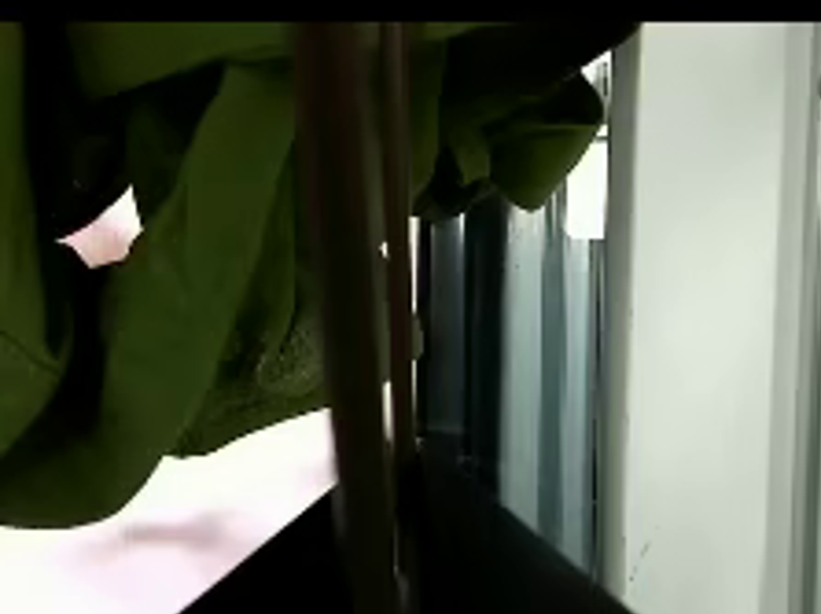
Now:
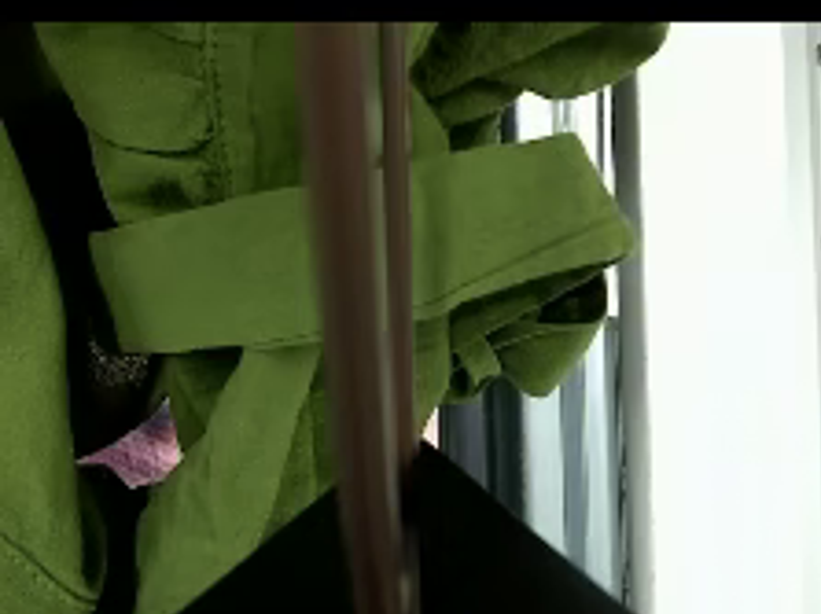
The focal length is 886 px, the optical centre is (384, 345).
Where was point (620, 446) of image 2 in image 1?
[601, 278]
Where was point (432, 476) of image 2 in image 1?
on the gripper
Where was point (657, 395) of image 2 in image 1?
[641, 227]
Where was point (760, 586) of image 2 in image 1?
[728, 426]
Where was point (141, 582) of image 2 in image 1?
[107, 354]
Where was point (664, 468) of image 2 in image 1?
[643, 303]
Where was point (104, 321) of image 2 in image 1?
[71, 70]
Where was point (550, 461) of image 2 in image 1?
[530, 288]
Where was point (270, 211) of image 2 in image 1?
out of view
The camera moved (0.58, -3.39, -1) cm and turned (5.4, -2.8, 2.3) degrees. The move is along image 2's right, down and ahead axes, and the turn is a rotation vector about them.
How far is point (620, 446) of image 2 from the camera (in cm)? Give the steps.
Same point in image 1: (601, 278)
Lens distortion: small
Without the rotation = (601, 278) rotated by (-5.4, 2.8, -2.3) degrees = (646, 352)
Disparity in y = 352 − 446 = -94 px
Pixels from centre = 352 − 345 = 7 px
Depth = (focal length × move down − pixels from centre × move ahead) / disparity = (886 × (-3.39) − 7 × (-1)) / (-94) = (-3003.54 − (-7)) / (-94) = -2996.54 / (-94) = 31.9 cm
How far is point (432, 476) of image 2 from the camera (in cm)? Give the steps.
Same point in image 1: it moves with the camera, so can't triangulate
Depth ≈ 14.9 cm
